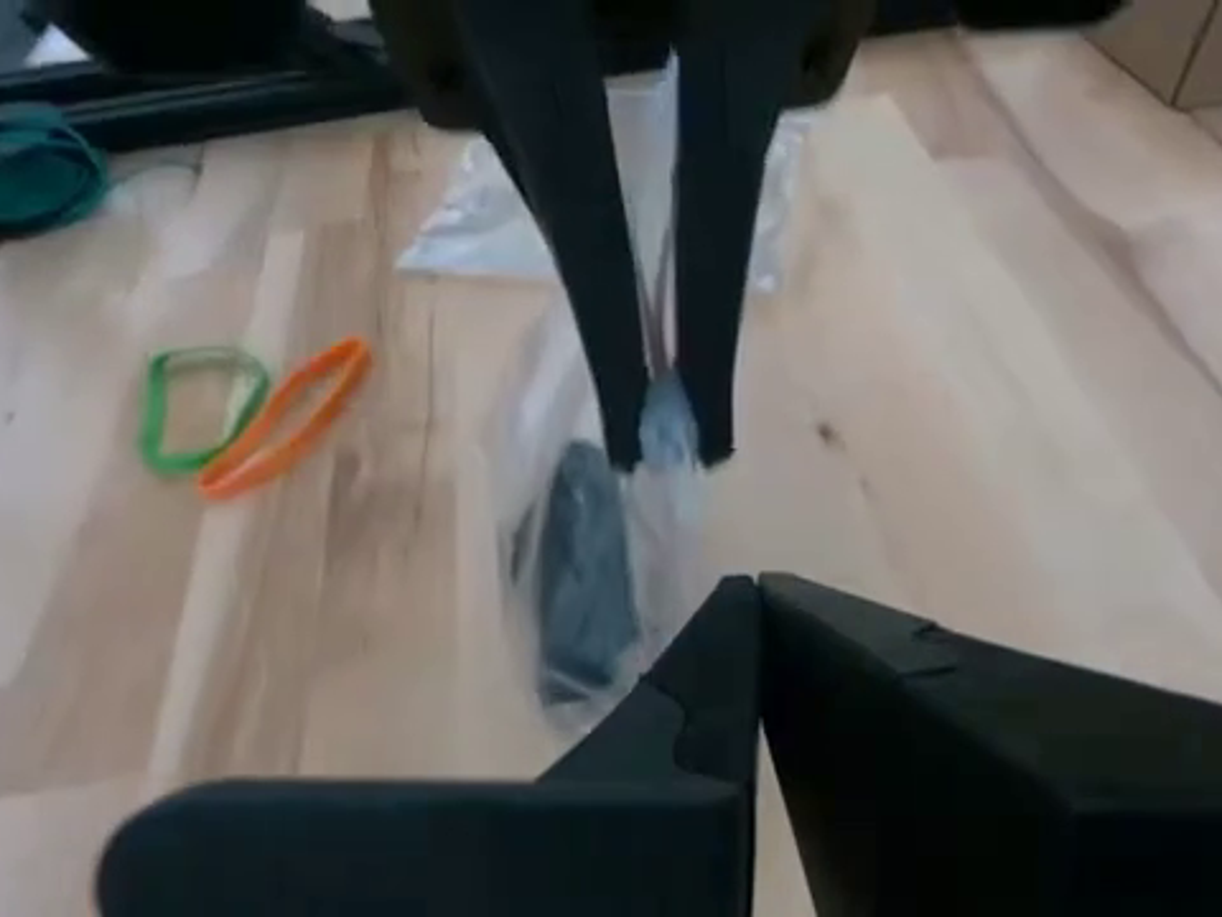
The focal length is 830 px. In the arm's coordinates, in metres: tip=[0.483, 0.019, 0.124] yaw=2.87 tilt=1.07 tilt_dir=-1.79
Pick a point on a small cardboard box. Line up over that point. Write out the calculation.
Small cardboard box: at (1218, 52)
Spot straight below the gripper: (771, 861)
Gap right in the picture ≈ 0.229 m
Gap up in the picture ≈ 0.329 m
Picture right, in the arm's axes = (cos(yaw), sin(yaw)) = (cos(2.87), sin(2.87)) = (-0.963, 0.268)
Picture up, in the arm's axes = (-sin(yaw), cos(yaw)) = (-0.268, -0.963)
Move = gap right × picture right + gap up × picture up = 0.229 × (-0.963, 0.268) + 0.329 × (-0.268, -0.963) = (-0.309, -0.255) m
Target = tip + move = (0.483, 0.019) + (-0.309, -0.255) = (0.174, -0.236) m
Distance to move = √((-0.309)² + (-0.255)²) = 0.401 m
Lined up already (within 0.02 m)? 0.401 ≥ 0.02, so no
